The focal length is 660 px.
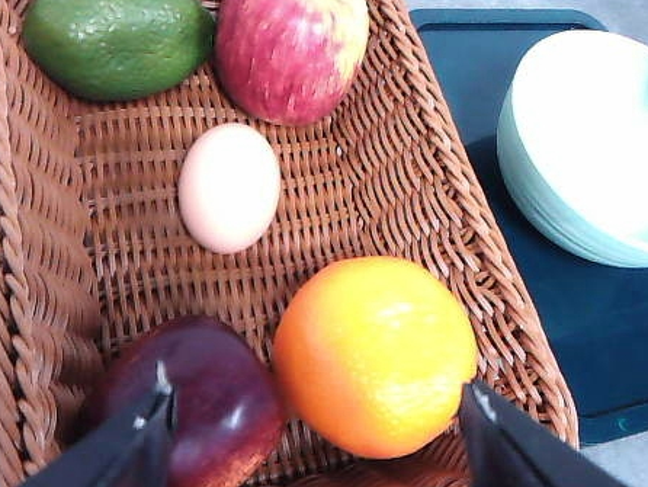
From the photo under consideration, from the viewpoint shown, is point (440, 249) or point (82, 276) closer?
point (82, 276)

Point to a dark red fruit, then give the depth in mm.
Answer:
(193, 407), 207 mm

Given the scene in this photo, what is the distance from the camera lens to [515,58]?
431mm

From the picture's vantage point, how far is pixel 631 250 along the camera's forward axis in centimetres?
31.3

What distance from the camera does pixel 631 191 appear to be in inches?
15.28

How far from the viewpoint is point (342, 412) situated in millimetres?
233

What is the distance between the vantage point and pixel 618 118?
0.398m

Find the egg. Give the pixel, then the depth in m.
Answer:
(230, 186), 0.272 m

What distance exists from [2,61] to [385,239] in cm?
17.8

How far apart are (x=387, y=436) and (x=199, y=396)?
0.227ft

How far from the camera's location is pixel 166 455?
0.383 feet

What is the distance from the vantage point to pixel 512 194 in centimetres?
34.5

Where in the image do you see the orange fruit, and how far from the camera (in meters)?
(375, 355), 0.232 meters

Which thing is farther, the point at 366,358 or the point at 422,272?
the point at 422,272

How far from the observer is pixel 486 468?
0.111 metres

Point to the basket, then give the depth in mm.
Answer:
(6, 207), 226 mm

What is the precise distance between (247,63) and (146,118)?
62mm

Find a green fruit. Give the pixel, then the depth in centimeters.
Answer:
(115,29), 27.9 centimeters

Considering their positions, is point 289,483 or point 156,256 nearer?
point 289,483

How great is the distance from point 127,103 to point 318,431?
18.3 cm

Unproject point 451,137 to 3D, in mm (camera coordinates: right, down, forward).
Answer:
(58, -48, 301)

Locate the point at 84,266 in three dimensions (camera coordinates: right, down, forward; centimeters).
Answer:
(-9.9, 1.0, 27.5)
